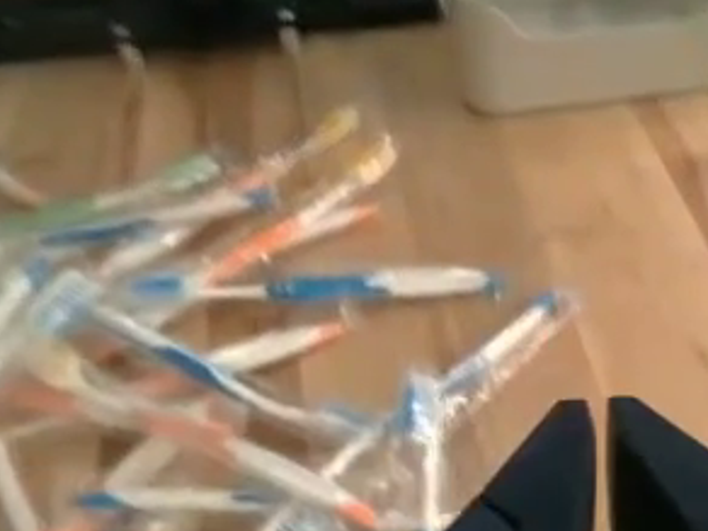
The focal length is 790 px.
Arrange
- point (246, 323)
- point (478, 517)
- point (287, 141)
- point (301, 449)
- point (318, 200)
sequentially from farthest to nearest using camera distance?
point (287, 141) → point (318, 200) → point (246, 323) → point (301, 449) → point (478, 517)

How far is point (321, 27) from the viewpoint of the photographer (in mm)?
589

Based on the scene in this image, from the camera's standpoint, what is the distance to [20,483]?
0.34 m

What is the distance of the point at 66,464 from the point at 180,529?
0.204ft

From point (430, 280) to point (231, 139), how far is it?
0.18 m

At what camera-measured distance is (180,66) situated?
0.58 m

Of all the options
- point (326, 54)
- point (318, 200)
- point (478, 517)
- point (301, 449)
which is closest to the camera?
point (478, 517)

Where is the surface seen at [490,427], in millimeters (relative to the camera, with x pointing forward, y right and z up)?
(346, 61, -73)

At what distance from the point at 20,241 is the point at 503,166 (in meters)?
0.26

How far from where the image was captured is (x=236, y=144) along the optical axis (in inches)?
20.04

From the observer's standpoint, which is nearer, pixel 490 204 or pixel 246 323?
pixel 246 323

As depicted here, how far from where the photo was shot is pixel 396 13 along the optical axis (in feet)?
1.92

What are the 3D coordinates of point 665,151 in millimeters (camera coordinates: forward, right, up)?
(460, 191, 71)

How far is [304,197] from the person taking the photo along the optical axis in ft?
1.46

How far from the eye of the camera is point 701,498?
0.221 ft

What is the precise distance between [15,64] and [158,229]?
23.6cm

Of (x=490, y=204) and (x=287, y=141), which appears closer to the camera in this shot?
(x=490, y=204)

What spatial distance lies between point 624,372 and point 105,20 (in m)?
0.43

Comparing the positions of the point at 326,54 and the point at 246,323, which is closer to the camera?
the point at 246,323

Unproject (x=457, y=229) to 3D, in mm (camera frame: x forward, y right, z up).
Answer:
(435, 58, 20)

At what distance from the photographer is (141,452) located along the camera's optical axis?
1.155ft

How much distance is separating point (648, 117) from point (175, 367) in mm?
321

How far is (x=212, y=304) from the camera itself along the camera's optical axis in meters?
0.41
